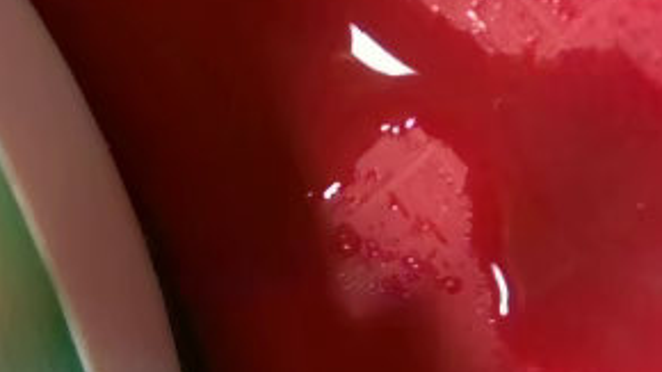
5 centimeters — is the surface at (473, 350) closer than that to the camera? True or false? false
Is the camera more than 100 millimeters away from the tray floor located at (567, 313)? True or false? false
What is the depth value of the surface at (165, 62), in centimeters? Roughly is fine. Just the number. 8
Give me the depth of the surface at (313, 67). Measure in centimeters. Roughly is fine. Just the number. 7
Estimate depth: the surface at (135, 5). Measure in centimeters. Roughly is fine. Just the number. 8
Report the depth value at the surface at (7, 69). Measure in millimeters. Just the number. 68
